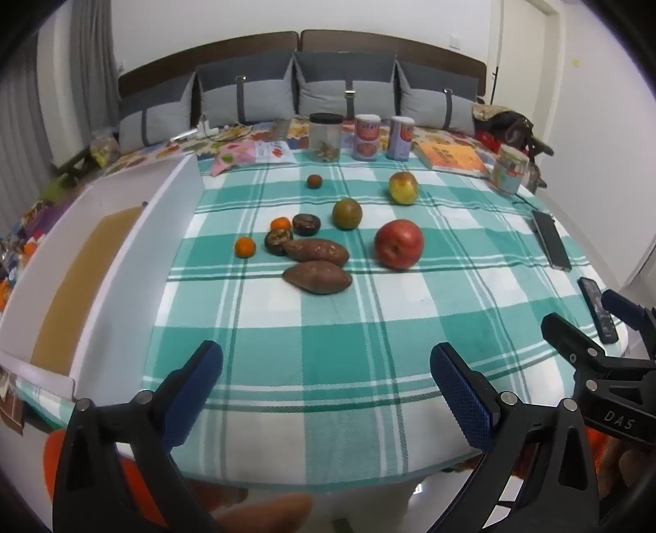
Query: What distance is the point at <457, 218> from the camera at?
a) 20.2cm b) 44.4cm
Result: b
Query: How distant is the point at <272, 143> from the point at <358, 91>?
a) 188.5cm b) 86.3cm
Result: b
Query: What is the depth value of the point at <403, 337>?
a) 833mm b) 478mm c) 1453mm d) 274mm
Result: d
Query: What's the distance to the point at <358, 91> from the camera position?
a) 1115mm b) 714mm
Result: a
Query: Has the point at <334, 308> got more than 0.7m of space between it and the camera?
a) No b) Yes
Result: a
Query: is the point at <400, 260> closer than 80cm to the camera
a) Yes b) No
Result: a
